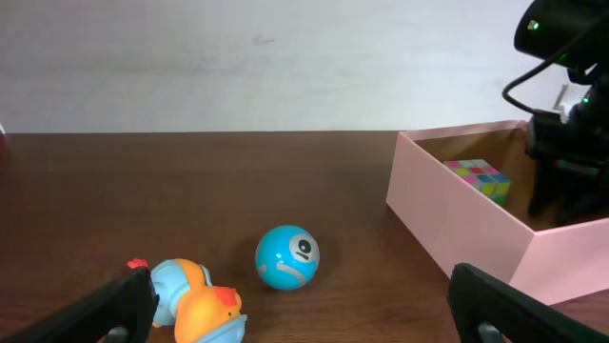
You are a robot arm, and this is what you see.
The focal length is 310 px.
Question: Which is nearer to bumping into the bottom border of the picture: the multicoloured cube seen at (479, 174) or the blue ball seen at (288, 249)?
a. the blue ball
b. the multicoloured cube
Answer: a

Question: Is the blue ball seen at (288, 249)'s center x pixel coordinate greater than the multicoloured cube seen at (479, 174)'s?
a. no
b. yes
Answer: a

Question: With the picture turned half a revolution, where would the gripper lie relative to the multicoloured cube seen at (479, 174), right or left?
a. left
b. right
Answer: b

